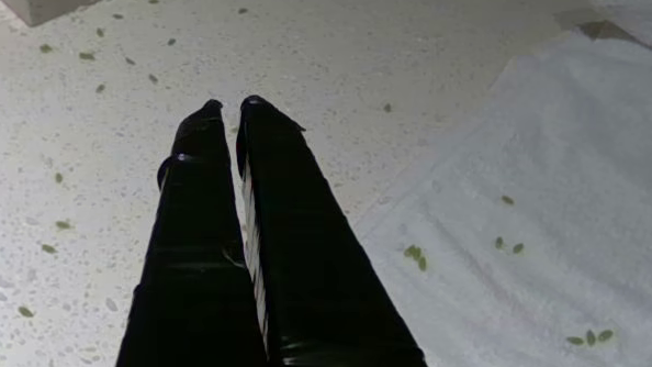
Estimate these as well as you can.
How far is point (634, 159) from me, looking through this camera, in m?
~0.478 m
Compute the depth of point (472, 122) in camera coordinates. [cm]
~49.2 cm
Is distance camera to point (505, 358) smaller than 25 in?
Yes
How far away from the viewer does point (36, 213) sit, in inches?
~15.2 in
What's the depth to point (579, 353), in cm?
~37.6 cm
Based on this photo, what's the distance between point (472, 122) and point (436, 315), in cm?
~15.9 cm
